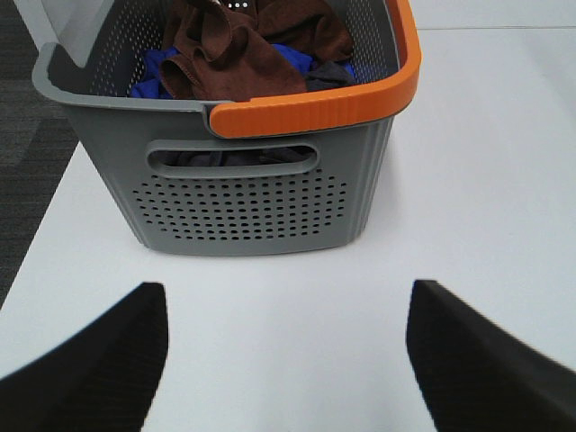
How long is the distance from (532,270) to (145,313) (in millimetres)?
401

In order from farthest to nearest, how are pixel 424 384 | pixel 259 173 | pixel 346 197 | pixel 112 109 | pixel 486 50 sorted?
pixel 486 50 → pixel 346 197 → pixel 259 173 → pixel 112 109 → pixel 424 384

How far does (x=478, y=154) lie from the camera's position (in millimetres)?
509

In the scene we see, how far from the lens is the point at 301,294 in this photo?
39.6 cm

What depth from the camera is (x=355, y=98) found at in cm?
27.4

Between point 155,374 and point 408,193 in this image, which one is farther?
point 408,193

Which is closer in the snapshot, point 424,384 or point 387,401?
point 424,384

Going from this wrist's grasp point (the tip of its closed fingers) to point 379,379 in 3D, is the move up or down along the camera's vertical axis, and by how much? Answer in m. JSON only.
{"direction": "down", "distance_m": 0.111}

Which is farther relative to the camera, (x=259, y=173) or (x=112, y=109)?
(x=259, y=173)

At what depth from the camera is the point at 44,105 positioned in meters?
1.561

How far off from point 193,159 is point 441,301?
295 mm

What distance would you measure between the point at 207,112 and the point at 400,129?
0.329 m

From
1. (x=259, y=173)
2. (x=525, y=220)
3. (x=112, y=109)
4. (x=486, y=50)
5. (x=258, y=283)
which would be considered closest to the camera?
(x=112, y=109)

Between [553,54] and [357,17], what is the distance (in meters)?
0.332

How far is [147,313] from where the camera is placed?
0.103m

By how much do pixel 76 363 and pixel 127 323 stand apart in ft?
0.051

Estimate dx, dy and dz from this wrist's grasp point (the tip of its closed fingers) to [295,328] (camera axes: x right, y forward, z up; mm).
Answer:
(8, 255, -81)

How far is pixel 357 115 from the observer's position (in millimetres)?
283

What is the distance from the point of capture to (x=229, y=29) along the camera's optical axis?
16.78 inches

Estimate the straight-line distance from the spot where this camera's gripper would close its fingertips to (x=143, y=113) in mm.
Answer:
200

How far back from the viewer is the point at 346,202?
0.368m

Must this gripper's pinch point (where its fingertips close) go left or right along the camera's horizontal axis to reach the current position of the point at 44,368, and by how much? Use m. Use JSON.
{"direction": "left", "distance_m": 0.041}

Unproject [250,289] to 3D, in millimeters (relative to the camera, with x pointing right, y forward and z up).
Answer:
(-32, 401, -84)

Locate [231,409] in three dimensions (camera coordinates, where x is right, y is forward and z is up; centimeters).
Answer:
(-4.1, 33.5, -16.0)

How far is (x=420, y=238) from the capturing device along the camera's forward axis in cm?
43.3

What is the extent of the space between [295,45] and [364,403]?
409 millimetres

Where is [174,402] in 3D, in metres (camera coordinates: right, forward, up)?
(-0.085, 0.339, -0.157)
